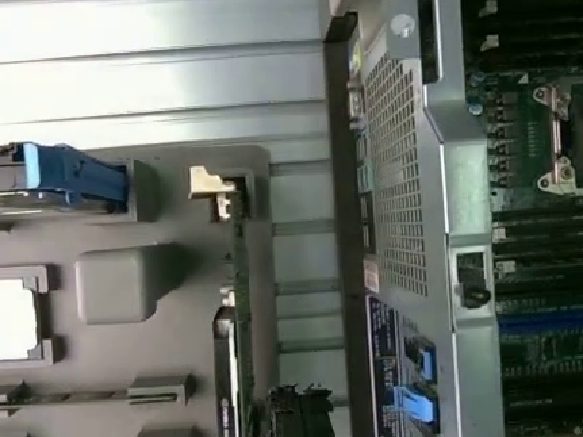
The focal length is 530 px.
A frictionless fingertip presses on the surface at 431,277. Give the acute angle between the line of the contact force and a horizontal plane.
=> 1 deg.
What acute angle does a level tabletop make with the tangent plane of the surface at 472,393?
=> 3 deg.
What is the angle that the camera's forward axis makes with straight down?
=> 2 deg.
